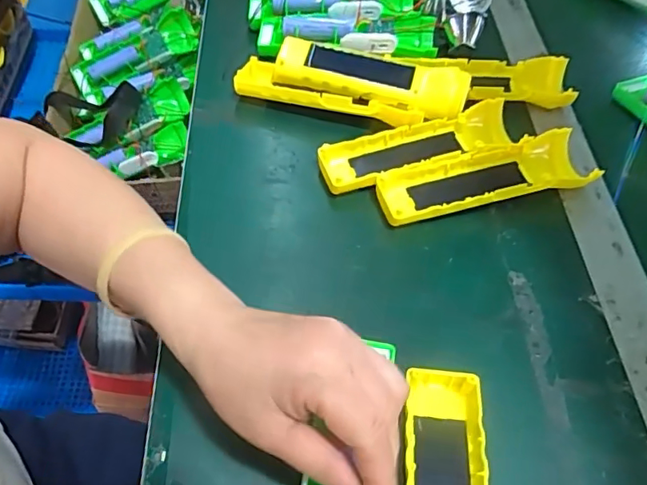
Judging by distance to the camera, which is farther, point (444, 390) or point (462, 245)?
point (462, 245)

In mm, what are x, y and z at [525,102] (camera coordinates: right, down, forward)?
(178, -120, 485)

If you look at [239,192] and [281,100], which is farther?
[281,100]

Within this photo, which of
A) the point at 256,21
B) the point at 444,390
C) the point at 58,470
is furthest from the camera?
the point at 256,21

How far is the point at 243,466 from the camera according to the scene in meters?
0.273

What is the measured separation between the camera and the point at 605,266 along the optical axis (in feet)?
1.266

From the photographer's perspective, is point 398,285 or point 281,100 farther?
point 281,100

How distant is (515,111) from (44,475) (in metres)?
0.532

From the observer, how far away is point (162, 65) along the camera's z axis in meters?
0.683

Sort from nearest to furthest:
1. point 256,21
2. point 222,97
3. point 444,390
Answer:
point 444,390, point 222,97, point 256,21

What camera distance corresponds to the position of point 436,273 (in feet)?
1.208

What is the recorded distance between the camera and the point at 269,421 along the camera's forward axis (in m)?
0.215

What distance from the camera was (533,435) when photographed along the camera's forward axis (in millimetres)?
301

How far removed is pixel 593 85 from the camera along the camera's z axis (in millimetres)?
700

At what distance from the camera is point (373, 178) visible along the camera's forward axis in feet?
1.323

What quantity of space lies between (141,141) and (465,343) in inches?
18.92

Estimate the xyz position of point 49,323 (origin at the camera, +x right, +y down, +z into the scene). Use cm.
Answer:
(-59.2, 17.8, 103.3)

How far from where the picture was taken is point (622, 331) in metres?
0.353

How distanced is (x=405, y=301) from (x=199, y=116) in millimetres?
253

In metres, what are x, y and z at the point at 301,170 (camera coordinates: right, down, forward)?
(-0.020, -0.057, 0.427)

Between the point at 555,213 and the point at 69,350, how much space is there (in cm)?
98.6

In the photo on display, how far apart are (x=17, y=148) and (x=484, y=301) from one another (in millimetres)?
320

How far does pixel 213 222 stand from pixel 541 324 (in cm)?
25.1
